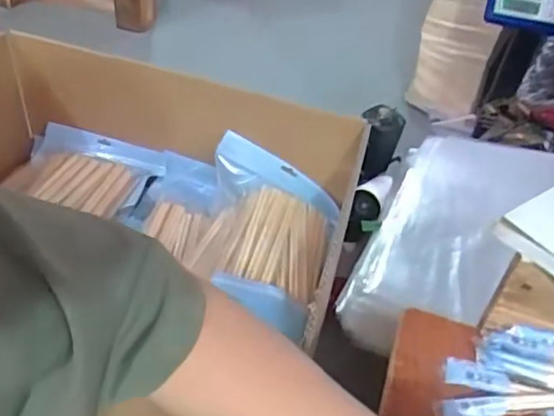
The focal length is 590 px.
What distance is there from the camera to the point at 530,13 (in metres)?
1.275

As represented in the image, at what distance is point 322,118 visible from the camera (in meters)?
0.752

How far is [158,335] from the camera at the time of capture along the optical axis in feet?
1.035

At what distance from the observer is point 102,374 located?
319mm

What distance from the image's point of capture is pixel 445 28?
1.548 meters

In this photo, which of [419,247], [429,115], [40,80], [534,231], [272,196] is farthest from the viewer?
[429,115]

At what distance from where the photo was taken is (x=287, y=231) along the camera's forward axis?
685mm

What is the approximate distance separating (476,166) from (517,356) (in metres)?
0.486

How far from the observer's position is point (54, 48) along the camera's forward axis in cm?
74.5

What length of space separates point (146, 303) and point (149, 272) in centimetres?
1.7

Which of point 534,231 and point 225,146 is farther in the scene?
point 225,146

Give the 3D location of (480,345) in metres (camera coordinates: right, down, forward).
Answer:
(0.183, 0.124, 0.557)

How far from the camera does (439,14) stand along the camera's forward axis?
1.539m

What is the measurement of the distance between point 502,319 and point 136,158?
1.676 ft

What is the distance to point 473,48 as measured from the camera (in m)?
1.566

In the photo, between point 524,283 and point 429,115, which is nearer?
point 524,283

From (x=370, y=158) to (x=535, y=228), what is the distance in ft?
1.955

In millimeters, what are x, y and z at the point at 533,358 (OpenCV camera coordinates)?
(222, 131, 539)

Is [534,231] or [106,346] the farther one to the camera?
[534,231]

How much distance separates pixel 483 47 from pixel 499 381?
1209 mm

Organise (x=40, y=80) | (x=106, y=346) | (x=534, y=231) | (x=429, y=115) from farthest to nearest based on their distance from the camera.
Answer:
(x=429, y=115) → (x=40, y=80) → (x=534, y=231) → (x=106, y=346)

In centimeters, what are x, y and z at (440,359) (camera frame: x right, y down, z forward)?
(14.6, 13.6, 55.1)

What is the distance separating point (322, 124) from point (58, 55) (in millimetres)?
357
